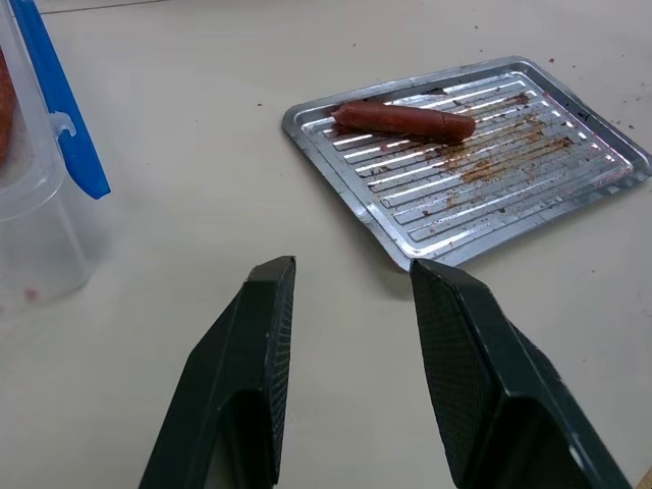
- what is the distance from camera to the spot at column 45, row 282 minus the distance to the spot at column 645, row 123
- About -132 mm.
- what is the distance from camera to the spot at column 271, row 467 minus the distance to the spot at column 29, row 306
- About -91 mm.
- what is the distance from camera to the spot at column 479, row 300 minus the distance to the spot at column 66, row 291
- About -90 mm.
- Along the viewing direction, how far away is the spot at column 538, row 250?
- About 208 mm.
